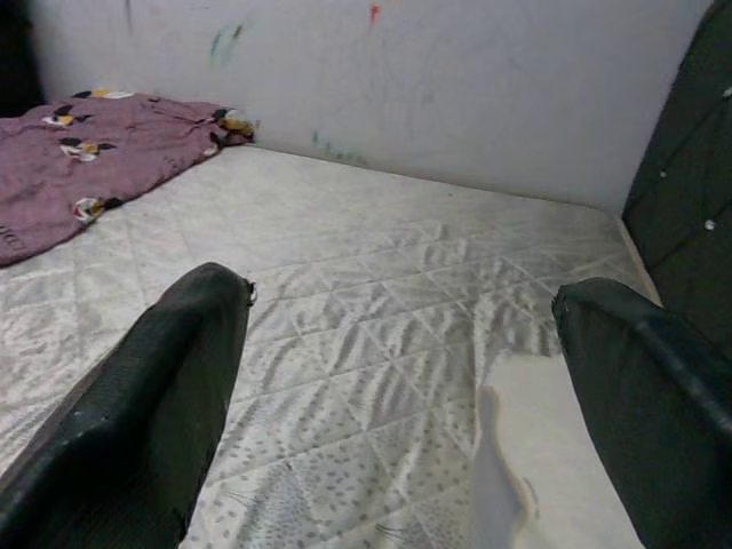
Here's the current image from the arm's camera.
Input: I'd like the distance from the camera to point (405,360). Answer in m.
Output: 0.665
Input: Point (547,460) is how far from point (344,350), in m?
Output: 0.342
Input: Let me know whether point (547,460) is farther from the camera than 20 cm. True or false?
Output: true
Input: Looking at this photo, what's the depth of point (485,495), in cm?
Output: 41.0
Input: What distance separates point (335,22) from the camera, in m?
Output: 1.176
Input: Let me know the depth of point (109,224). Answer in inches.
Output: 36.5
